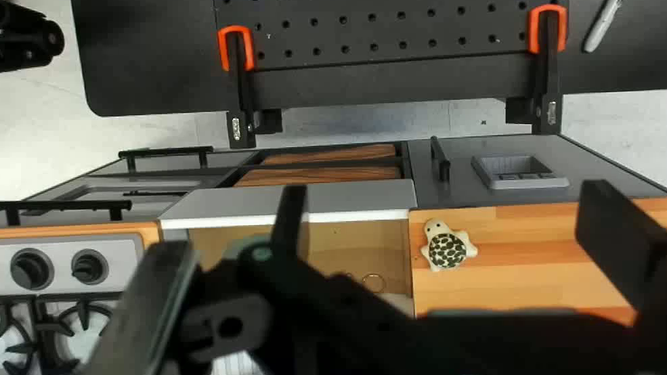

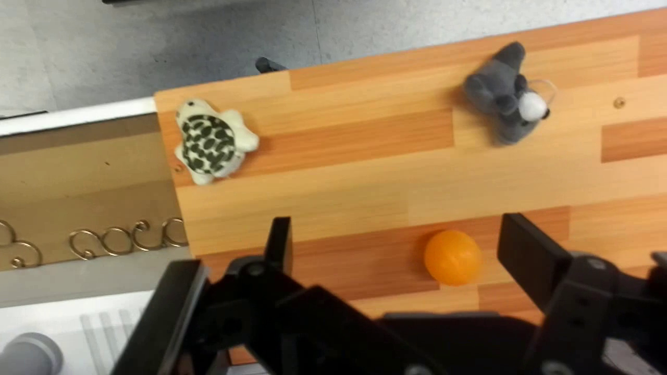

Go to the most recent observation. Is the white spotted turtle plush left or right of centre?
left

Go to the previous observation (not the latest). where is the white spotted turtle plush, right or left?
right

